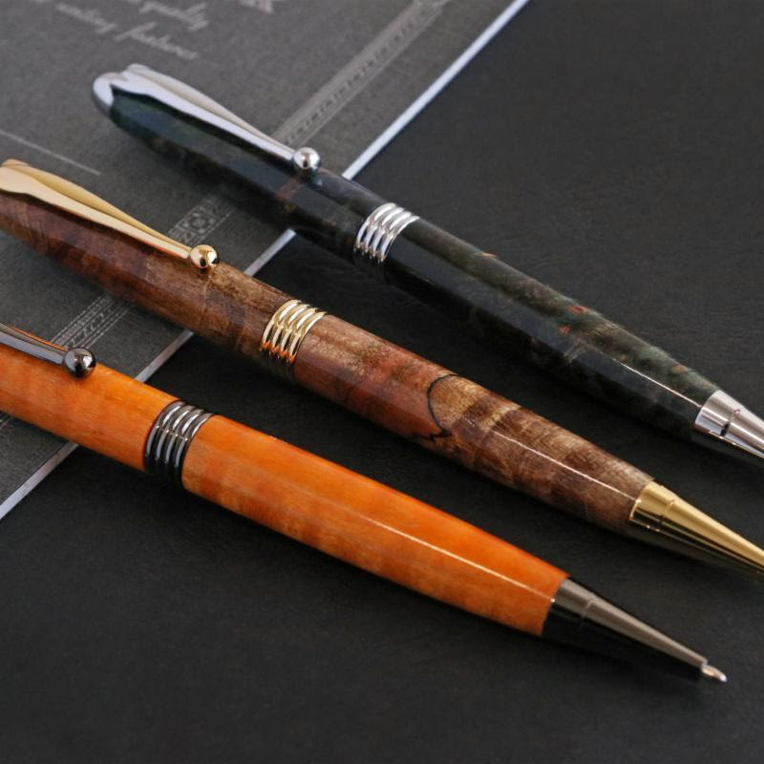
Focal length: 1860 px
Input: Please compute the straight-line distance between the pen barrel at (440, 273) and the chrome pen clip at (198, 110).
A) 4 in
B) 9 in
C) 2 in
D) 1 in
Output: C) 2 in
Input: Find the distance between the gold center band at (287, 333) and the pen center band at (172, 440). Round it.
Output: 1 in
Input: How far off is the pen center band at (172, 440) from whoever took this picture?
A) 19 in
B) 10 in
Output: B) 10 in
Input: Point (117, 37) nearer to the lens than the gold center band at (287, 333)?
A) Yes
B) No
Output: B) No
Input: Distance, point (353, 262) to point (117, 37)?
A) 2 in
B) 5 in
C) 3 in
D) 8 in
Output: C) 3 in
Input: In this photo, does the chrome pen clip at (198, 110) lie less than 6 in from the point the shot was taken from?
A) Yes
B) No
Output: B) No
